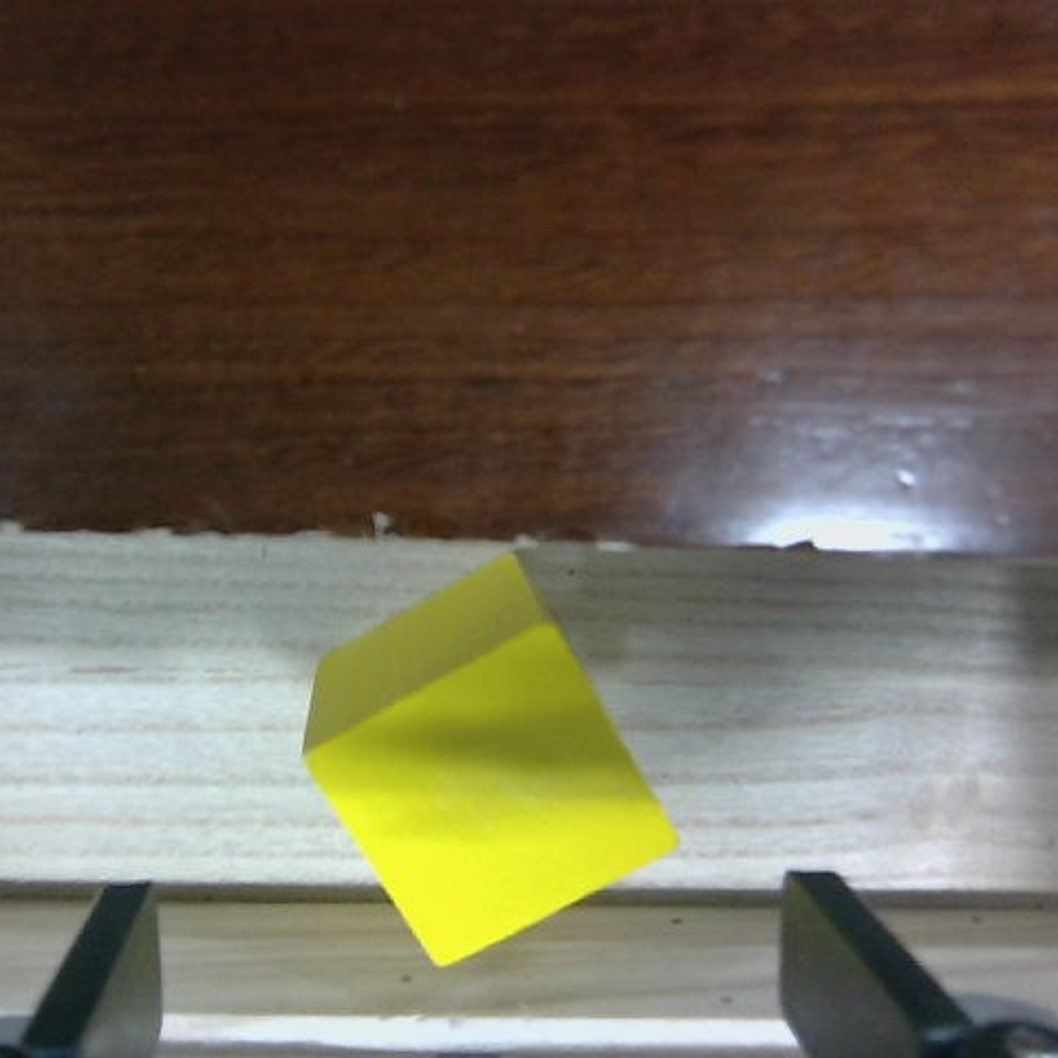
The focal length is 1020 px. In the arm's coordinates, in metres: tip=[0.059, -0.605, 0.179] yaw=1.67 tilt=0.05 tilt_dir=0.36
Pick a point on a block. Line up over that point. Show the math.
Block: at (488, 783)
Going straight down, the gripper lands at: (452, 841)
Gap right in the picture ≈ 0.006 m
Gap up in the picture ≈ 0.010 m
Picture right, in the arm's axes = (cos(yaw), sin(yaw)) = (cos(1.67), sin(1.67)) = (-0.099, 0.995)
Picture up, in the arm's axes = (-sin(yaw), cos(yaw)) = (-0.995, -0.099)
Move = gap right * picture right + gap up * picture up = 0.006 * (-0.099, 0.995) + 0.010 * (-0.995, -0.099) = (-0.011, 0.005) m
Goal = tip + move = (0.059, -0.605) + (-0.011, 0.005) = (0.048, -0.600) m
Distance to move = sqrt((-0.011)^2 + 0.005^2) = 0.012 m
Lined up already (within 0.02 m)? 0.012 < 0.02, so yes
